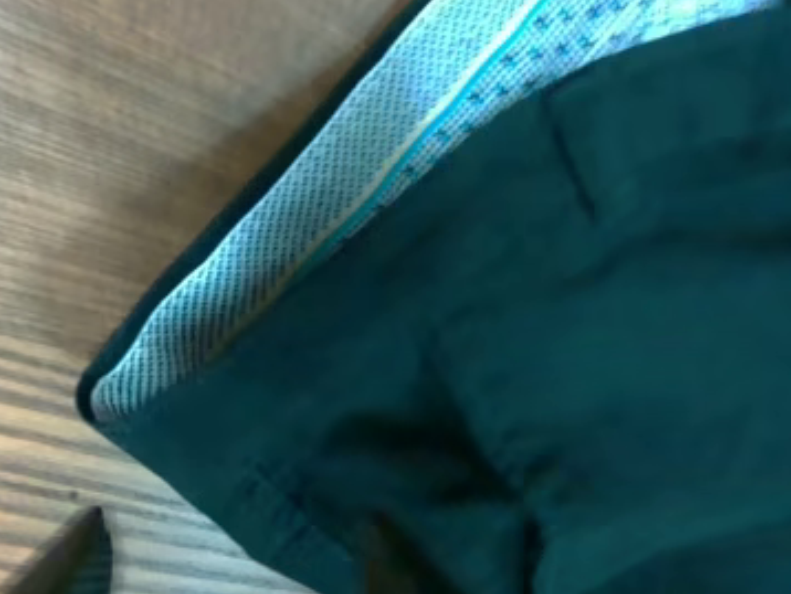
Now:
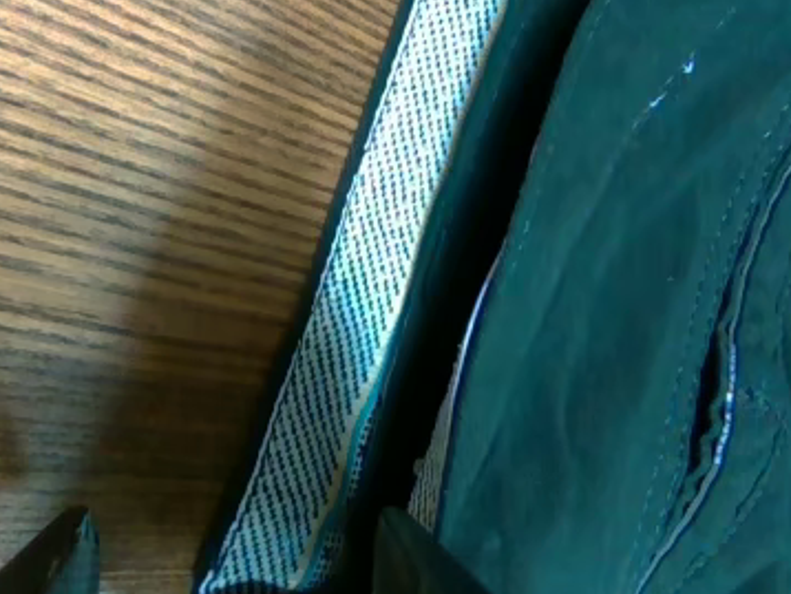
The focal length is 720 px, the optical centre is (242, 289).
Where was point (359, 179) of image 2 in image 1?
out of view
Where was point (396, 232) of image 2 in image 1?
out of view
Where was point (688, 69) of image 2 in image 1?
out of view
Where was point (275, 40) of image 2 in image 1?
out of view
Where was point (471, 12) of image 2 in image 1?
out of view
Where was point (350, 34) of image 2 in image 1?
out of view
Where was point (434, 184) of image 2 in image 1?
out of view
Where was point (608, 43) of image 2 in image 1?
out of view
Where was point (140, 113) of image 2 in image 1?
out of view
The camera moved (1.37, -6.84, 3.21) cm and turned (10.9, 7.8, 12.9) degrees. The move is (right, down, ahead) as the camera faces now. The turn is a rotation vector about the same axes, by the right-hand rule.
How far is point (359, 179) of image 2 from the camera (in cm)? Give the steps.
Match in image 1: out of view, so can't triangulate
Estimated depth ~ 12.4 cm
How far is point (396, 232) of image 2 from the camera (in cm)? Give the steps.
Match in image 1: out of view, so can't triangulate
Estimated depth ~ 13.0 cm
